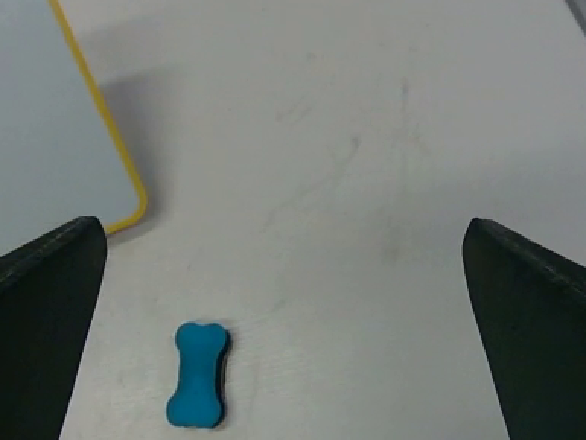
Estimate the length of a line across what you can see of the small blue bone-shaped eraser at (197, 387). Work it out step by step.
Physical size ≈ 6.9 cm
Endpoints: (193, 427), (205, 324)
Apparent size = √((205 - 193)² + (427 - 324)²) = 104 px
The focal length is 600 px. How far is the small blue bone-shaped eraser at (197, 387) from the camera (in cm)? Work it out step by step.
Depth = focal length × physical size / apparent size = 600 × 6.9 / 104 = 39.8 cm
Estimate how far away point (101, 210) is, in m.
0.47
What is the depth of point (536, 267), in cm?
10.5
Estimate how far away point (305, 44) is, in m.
0.57
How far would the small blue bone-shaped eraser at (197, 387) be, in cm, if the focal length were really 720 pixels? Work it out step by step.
Depth = focal length × physical size / apparent size = 720 × 6.9 / 104 = 47.8 cm
